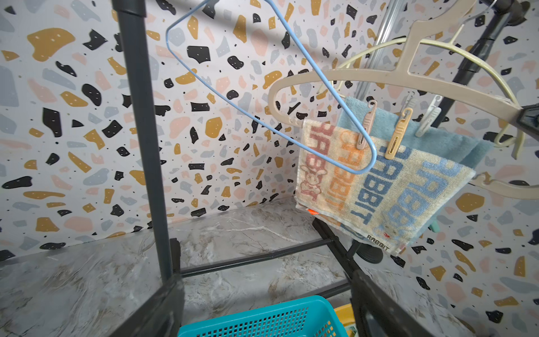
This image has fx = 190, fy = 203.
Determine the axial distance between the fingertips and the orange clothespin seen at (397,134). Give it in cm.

25.5 cm.

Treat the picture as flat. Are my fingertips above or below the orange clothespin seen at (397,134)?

Below.

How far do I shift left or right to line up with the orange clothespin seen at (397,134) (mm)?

Right by 224 mm.

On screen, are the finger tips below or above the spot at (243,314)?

Above.

